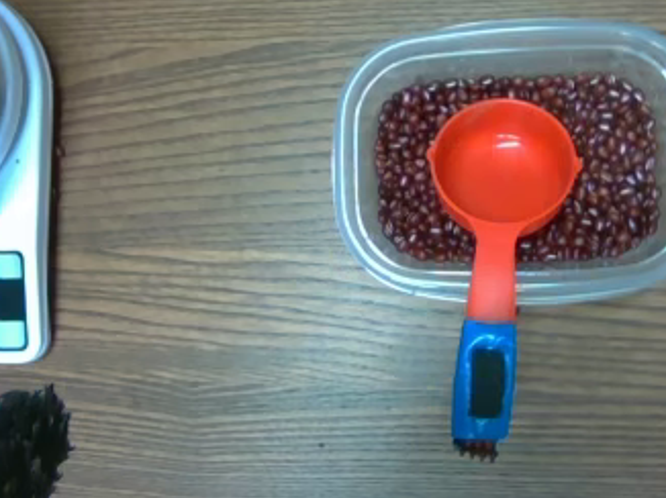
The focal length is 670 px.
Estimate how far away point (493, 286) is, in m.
0.272
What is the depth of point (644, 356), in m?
0.336
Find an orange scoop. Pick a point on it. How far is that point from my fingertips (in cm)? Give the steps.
Where the fingertips would meet: at (387, 430), depth: about 9.5 cm
Orange scoop: at (505, 162), depth: about 31.1 cm
Forward = object depth - fingertip depth = 31.1 - 9.5 = 21.6 cm
Right of the fingertips: about 5.5 cm
Down from the fingertips: about -4.6 cm
Straight-line distance = sqrt(forward^2 + right^2 + down^2) = sqrt(21.6^2 + 5.5^2 + (-4.6)^2) = 22.8 cm
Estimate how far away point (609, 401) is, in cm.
33.6
